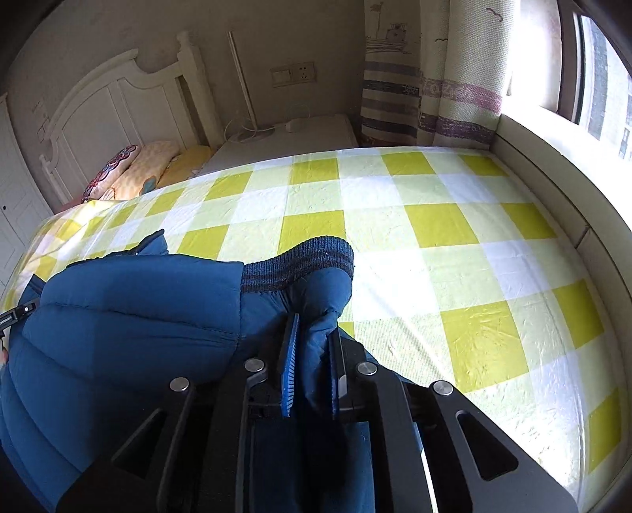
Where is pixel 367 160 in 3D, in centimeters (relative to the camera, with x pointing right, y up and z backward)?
(6.2, 12.6, -28.2)

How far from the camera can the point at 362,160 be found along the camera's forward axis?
28.5cm

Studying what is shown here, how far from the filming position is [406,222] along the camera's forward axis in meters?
0.20

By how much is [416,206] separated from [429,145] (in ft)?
0.66

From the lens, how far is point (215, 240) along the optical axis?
0.22m

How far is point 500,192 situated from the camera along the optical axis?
0.706ft

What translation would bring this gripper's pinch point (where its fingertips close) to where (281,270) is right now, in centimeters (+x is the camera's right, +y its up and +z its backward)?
(-2.2, 3.1, -0.9)

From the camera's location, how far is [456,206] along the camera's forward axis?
208 mm

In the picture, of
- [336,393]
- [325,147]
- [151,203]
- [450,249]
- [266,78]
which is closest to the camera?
[336,393]

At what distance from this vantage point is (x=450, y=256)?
171 millimetres

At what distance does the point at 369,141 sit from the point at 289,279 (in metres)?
0.67

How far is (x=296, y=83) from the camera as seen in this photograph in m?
0.78

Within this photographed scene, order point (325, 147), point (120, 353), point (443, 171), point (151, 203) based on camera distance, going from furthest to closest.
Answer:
1. point (325, 147)
2. point (151, 203)
3. point (443, 171)
4. point (120, 353)

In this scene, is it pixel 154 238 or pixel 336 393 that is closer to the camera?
pixel 336 393

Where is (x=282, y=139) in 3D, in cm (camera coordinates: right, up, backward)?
(-11.9, 41.0, -74.3)

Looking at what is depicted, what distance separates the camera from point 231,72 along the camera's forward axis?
720 mm

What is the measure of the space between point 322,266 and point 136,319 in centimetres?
13.3

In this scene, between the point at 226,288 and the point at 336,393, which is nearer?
the point at 336,393

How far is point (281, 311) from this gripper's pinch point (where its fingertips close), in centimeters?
2.3

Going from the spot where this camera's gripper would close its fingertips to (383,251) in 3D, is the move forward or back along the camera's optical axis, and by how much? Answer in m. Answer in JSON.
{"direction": "forward", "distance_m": 0.055}

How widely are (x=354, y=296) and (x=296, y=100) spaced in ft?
3.17

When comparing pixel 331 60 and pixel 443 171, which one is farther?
pixel 331 60

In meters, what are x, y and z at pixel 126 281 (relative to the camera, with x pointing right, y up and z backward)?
(-0.133, -0.014, -0.131)

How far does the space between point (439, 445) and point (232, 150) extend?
0.91 meters

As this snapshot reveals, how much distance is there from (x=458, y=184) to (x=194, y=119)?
1.07 m

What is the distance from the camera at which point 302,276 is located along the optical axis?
5.10 inches

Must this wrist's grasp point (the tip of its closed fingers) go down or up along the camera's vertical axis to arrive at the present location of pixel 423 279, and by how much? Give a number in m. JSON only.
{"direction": "up", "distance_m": 0.023}
